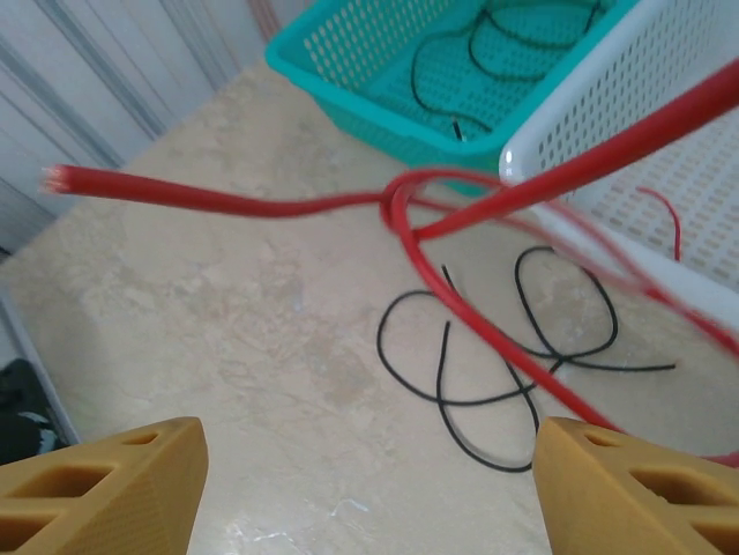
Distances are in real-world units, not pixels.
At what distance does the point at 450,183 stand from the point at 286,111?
0.803 ft

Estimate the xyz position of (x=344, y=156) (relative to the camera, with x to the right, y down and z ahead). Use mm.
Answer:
(-23, -125, 483)

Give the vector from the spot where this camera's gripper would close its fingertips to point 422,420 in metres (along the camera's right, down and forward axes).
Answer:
(0.040, 0.073, 0.240)

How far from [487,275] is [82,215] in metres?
0.475

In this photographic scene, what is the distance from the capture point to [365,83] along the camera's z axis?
0.514 metres

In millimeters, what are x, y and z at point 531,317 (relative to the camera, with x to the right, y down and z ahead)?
(127, 33, 349)

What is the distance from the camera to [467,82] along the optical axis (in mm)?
487

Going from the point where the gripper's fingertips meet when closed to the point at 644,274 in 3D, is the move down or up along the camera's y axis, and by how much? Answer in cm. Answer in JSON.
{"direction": "up", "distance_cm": 3.4}

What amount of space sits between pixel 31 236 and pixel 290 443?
1.635ft

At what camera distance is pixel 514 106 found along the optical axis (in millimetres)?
455

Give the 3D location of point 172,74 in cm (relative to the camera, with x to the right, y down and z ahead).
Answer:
(-26.3, -27.1, 61.3)

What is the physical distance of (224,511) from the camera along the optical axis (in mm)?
336

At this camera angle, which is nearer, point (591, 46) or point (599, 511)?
point (599, 511)

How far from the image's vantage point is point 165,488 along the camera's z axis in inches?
3.10

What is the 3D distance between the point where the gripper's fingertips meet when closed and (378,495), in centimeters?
25.3

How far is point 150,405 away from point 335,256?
0.684 ft

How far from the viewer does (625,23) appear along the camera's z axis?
333mm

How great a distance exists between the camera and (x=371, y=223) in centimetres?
43.1

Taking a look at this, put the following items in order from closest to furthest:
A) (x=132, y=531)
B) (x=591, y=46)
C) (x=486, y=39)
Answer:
(x=132, y=531) → (x=591, y=46) → (x=486, y=39)

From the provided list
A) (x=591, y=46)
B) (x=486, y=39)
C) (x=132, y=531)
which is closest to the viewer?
(x=132, y=531)

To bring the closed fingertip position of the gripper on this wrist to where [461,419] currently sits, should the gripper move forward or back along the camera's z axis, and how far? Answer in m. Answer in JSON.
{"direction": "forward", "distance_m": 0.234}

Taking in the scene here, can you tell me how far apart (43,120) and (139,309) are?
0.943 feet

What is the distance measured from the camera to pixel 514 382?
1.086 feet

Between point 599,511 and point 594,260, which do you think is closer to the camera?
point 599,511

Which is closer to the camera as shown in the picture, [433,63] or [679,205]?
[679,205]

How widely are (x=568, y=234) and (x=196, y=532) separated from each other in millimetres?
332

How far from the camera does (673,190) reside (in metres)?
0.367
